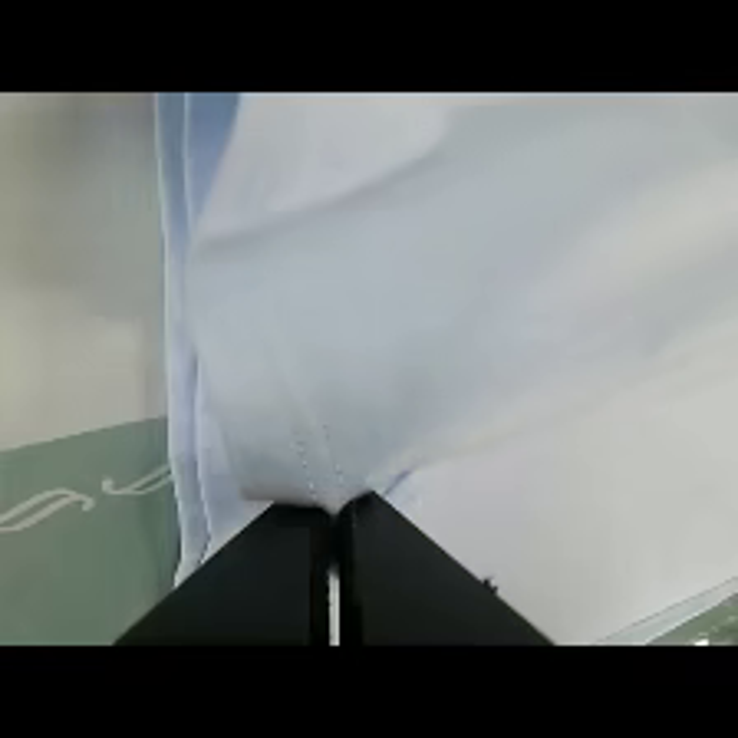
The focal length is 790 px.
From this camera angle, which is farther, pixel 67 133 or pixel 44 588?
pixel 44 588

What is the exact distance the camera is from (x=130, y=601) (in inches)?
9.14

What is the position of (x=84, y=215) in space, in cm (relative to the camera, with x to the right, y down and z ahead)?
(-5.9, -3.8, 18.1)

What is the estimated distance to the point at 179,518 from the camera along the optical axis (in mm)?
230

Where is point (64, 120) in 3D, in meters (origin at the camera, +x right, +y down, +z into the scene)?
(-0.060, -0.057, 0.171)

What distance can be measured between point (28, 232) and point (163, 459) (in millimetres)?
72

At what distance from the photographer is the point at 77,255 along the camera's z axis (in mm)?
183

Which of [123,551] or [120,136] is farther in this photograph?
[123,551]

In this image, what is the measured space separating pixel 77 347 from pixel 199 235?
42 millimetres

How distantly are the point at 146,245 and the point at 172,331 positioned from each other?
2.4 centimetres

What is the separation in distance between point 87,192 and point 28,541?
0.092 meters

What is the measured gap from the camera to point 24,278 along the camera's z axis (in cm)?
17.9

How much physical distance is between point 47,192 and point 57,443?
63 millimetres

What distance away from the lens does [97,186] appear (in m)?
0.180

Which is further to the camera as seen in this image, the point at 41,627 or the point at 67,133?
the point at 41,627

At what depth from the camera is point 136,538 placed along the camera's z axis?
224 millimetres

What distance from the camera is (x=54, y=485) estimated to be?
204 mm

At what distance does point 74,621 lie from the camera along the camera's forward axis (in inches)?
8.85

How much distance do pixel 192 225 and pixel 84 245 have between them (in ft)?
0.092

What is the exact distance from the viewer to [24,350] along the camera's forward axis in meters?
0.186

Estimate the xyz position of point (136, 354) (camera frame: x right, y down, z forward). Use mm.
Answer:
(-52, -7, 201)
